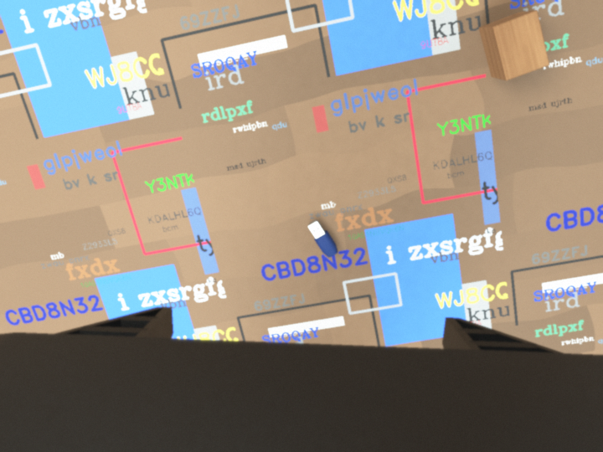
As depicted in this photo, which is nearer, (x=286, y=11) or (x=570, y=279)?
(x=286, y=11)

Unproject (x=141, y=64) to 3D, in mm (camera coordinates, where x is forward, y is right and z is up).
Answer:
(399, -116, 117)

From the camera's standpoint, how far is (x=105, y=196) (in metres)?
0.433

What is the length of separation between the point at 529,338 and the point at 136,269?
1.084 ft

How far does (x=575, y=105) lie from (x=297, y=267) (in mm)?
239

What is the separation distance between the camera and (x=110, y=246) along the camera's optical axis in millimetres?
447

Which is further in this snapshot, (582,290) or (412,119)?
(582,290)

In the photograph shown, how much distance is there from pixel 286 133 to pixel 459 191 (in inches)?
5.47

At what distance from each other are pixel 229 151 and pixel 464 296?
0.725 ft

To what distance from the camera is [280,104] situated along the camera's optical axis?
40.4cm

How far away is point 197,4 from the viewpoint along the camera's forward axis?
38.5 centimetres

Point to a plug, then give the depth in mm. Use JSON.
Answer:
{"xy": [323, 238], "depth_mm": 427}

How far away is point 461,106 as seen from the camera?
0.400 meters

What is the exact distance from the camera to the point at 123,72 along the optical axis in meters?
0.402

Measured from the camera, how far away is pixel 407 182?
0.420m

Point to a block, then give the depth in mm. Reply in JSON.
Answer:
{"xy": [514, 45], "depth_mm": 351}

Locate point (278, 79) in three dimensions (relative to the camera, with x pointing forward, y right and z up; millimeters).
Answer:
(399, -17, 106)

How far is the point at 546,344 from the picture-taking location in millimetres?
459
